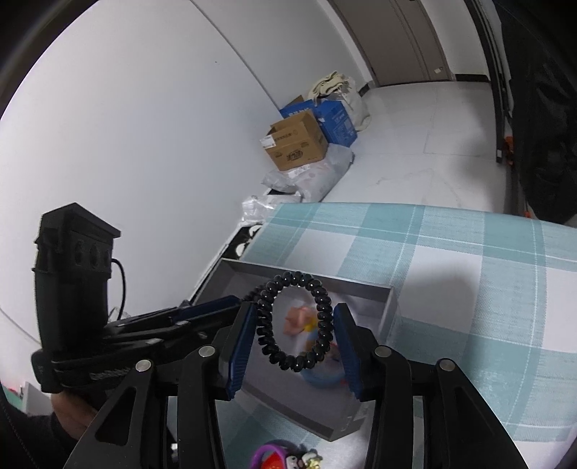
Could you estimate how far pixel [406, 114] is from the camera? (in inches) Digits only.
46.2
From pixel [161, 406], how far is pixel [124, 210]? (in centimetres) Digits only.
92.7
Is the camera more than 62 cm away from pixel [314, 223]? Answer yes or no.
No.
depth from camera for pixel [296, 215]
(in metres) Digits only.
0.322
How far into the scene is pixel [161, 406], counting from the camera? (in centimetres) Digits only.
5.4
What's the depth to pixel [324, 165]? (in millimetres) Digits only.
998
